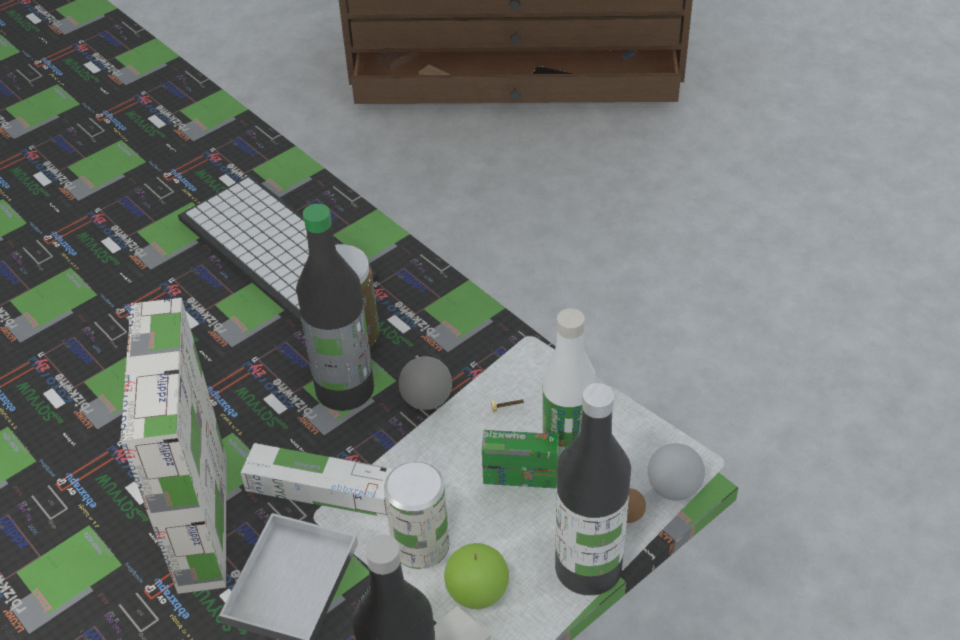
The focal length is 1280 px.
- I want the one farther from the camera, the keyboard at (256,238) or the ball at (676,471).
A) the ball
B) the keyboard
- B
- Find the distance between the tray at (289,579) and the camera.
A) 1.5 m
B) 0.8 m
C) 0.4 m
D) 0.2 m
- A
- Can you see whether the point at (269,544) or the box at (175,445) is farther from the camera?
A) the box at (175,445)
B) the point at (269,544)
- B
- Quick one: depth of the point at (127,82)?
A) 4.4 m
B) 0.5 m
C) 2.1 m
D) 1.0 m
- C
- What depth does the camera see the point at (456,320) at?
A) 7.5 m
B) 3.6 m
C) 0.8 m
D) 1.7 m
- D
